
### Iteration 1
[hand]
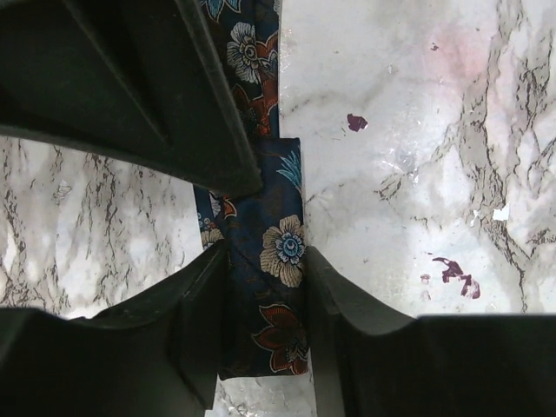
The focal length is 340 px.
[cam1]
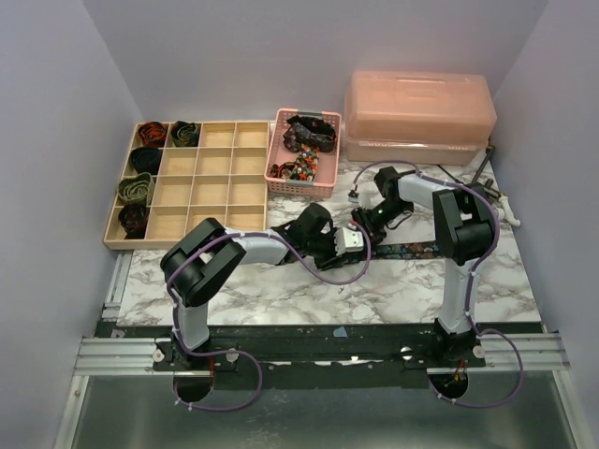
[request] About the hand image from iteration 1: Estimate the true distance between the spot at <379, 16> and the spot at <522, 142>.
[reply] Approx. 3.4 inches

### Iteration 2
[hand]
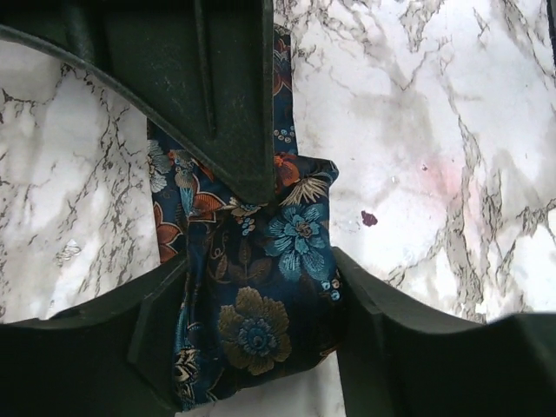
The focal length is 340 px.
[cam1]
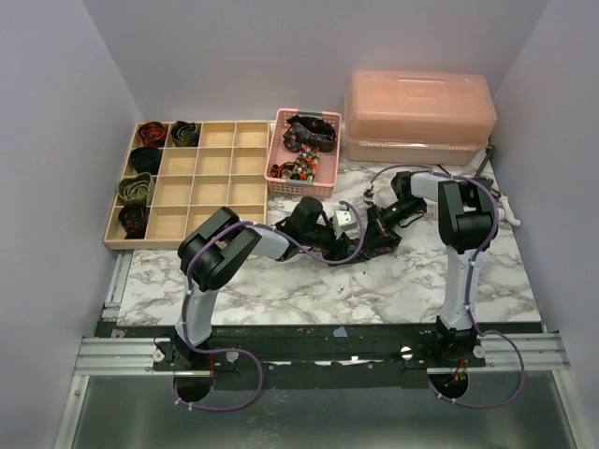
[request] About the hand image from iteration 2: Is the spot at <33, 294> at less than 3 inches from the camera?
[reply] No
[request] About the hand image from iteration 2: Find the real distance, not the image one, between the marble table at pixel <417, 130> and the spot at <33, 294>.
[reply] Approx. 8.3 inches
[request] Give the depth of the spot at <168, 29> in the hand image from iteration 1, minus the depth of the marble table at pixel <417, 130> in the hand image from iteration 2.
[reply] -4.6 inches
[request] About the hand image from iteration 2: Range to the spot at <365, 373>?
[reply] Approx. 3.2 inches
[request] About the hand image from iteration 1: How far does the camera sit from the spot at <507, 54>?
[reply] Approx. 6.0 inches
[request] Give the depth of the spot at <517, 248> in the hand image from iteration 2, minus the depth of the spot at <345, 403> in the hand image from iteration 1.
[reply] 5.1 inches
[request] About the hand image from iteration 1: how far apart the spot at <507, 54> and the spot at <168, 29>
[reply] Approx. 5.9 inches
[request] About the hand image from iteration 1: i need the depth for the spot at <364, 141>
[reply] Approx. 6.1 inches
